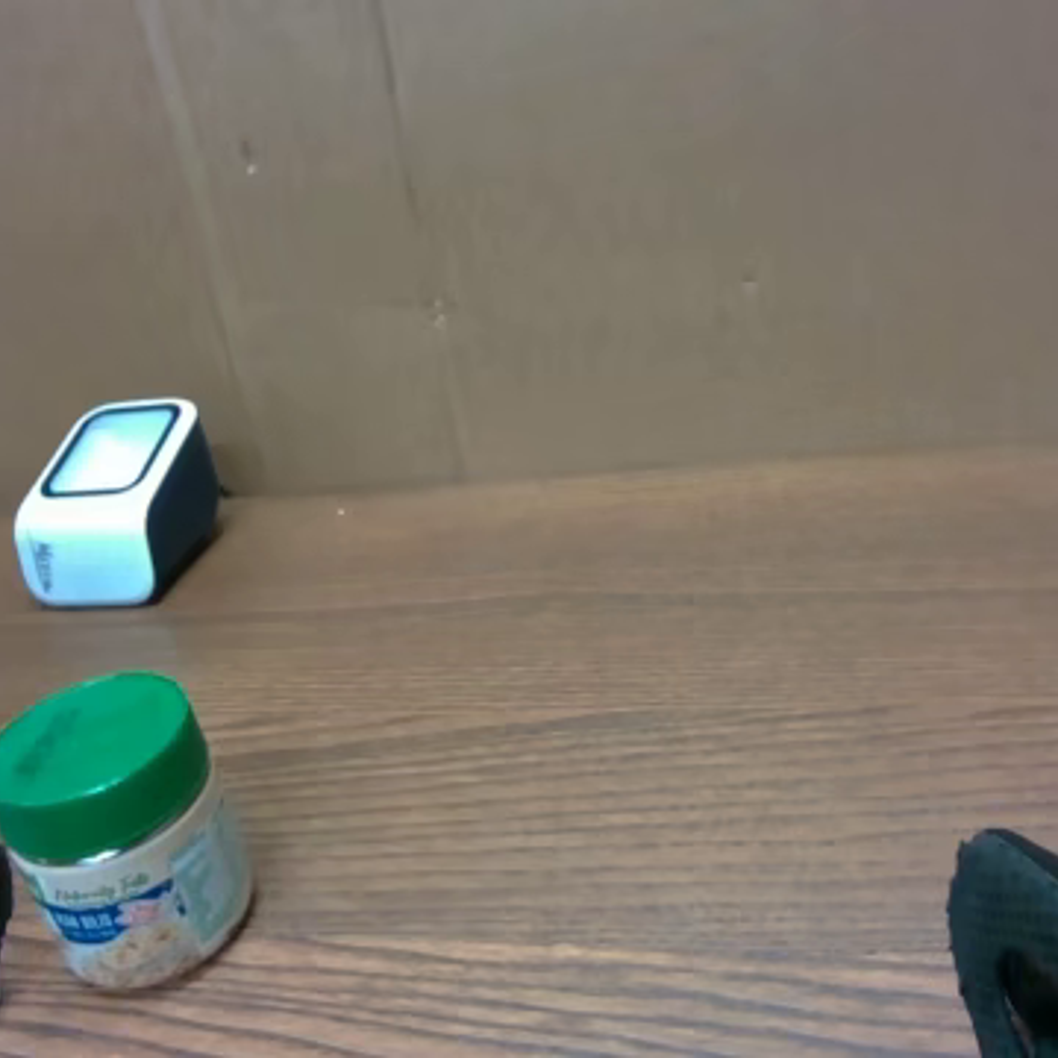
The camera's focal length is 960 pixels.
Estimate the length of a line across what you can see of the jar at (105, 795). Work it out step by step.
Real span ≈ 10.1 cm
Edge pixels: (61, 691), (182, 972)
Span in pixels = √((182 − 61)² + (972 − 691)²) = 306 px
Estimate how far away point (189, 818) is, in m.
0.300
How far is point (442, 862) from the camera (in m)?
0.345
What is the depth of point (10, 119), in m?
0.609
